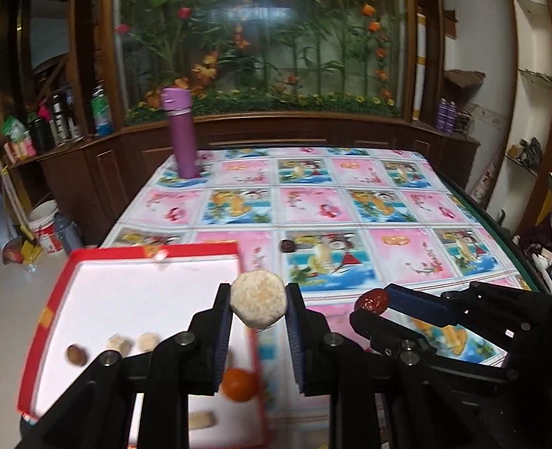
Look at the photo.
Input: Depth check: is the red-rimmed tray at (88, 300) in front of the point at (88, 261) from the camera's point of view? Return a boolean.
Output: true
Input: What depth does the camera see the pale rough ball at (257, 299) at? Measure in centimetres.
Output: 10.0 cm
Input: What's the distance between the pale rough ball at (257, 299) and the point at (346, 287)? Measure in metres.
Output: 0.246 m
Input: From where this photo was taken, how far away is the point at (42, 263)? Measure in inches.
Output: 49.4 in
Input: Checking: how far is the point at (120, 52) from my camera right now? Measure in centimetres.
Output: 99.3 cm
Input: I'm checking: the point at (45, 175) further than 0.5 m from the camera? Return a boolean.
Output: true
